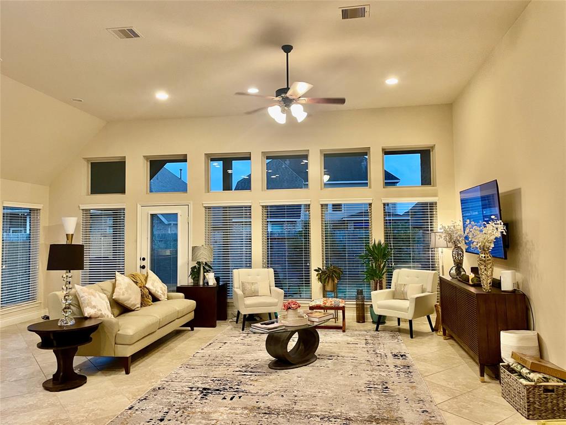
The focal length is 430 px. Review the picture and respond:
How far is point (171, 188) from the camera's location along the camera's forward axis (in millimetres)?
7863

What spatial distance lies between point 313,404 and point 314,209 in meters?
4.15

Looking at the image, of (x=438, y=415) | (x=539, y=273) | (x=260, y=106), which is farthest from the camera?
(x=260, y=106)

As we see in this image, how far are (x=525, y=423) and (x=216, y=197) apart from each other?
5.66m

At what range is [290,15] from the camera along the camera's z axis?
4090mm

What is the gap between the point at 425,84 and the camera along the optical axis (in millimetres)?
6066

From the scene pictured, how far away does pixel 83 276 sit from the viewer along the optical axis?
7.88m

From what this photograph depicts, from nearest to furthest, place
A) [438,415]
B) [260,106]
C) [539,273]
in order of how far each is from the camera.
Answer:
[438,415]
[539,273]
[260,106]

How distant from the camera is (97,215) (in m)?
7.93

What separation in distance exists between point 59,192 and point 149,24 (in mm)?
4942

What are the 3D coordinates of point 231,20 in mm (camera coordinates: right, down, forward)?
(-500, -1872, 4172)

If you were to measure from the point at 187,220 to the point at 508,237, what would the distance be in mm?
5119

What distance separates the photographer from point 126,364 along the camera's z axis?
439cm

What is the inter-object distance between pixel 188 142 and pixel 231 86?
1963 millimetres

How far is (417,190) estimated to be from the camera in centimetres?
711

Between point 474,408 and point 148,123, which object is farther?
point 148,123

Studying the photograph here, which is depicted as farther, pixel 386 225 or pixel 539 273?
pixel 386 225

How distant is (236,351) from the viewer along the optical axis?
5180 millimetres

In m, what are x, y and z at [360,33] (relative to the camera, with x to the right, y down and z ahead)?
(0.81, -1.87, 4.47)

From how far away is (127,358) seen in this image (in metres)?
4.41

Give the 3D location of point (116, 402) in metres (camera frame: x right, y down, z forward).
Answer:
(-1.41, 1.61, 3.62)

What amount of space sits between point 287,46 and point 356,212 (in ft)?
11.0

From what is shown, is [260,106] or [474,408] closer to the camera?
[474,408]
